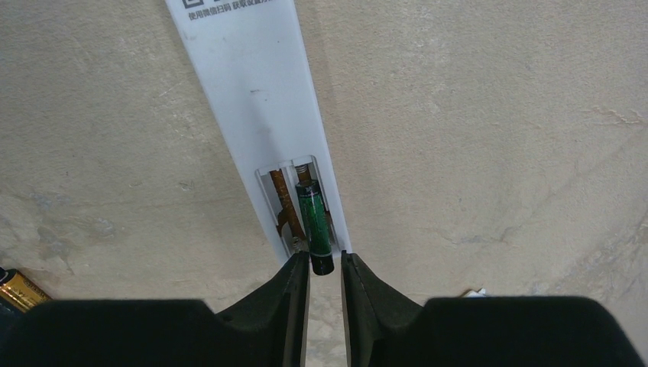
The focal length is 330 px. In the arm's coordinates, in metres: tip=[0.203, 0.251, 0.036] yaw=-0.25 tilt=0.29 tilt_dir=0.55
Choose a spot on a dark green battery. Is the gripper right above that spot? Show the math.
Dark green battery: at (309, 193)
Going straight down, the gripper lands at: (325, 246)
Gap right in the picture ≈ -0.006 m
Gap up in the picture ≈ 0.028 m
Picture right, in the arm's axes = (cos(yaw), sin(yaw)) = (cos(-0.25), sin(-0.25)) = (0.969, -0.247)
Picture up, in the arm's axes = (-sin(yaw), cos(yaw)) = (0.247, 0.969)
Move = gap right * picture right + gap up * picture up = -0.006 * (0.969, -0.247) + 0.028 * (0.247, 0.969) = (0.001, 0.029) m
New position = tip + move = (0.203, 0.251) + (0.001, 0.029) = (0.204, 0.280) m
Distance to move = sqrt(0.001^2 + 0.029^2) = 0.029 m
Lined up (within 0.02 m)? 0.029 >= 0.02, so no
